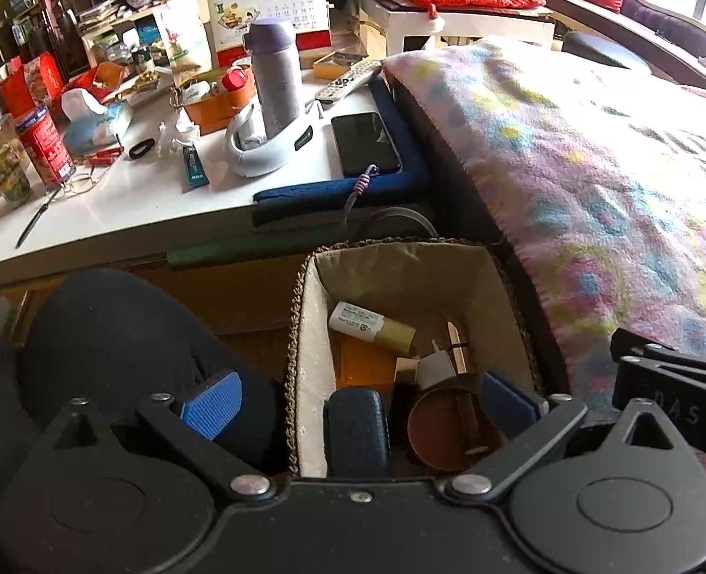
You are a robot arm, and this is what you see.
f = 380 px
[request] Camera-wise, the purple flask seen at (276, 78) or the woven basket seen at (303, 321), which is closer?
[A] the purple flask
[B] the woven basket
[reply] B
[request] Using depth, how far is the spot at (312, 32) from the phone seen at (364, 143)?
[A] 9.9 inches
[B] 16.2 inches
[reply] B
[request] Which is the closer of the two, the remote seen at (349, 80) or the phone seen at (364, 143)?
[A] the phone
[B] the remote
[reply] A
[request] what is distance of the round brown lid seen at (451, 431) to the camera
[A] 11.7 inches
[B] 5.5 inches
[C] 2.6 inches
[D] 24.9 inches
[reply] A
